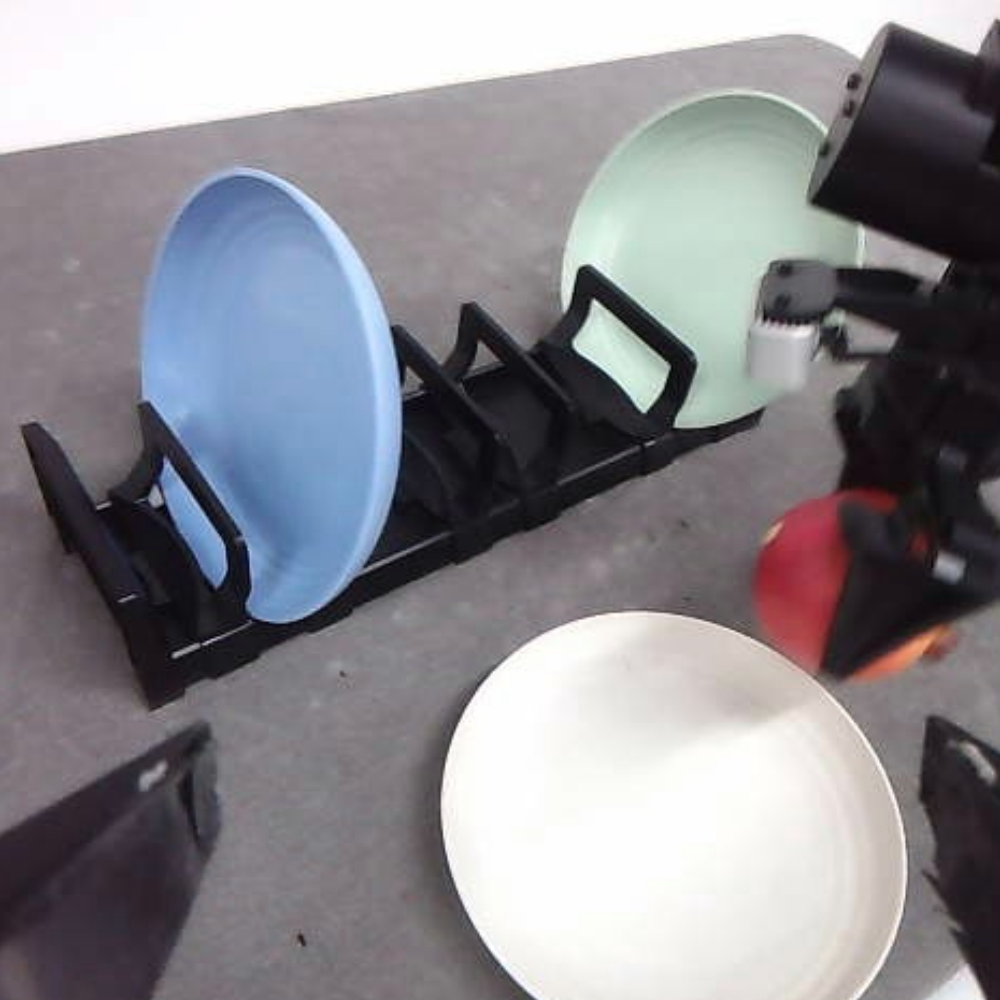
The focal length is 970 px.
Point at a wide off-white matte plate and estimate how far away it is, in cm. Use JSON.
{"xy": [676, 848], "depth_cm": 43.3}
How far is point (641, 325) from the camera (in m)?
0.583
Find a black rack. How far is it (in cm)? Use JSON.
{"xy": [497, 456], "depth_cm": 50.1}
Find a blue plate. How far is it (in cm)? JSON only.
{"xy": [269, 360], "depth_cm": 47.1}
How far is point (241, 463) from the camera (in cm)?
49.5
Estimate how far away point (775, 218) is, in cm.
58.9
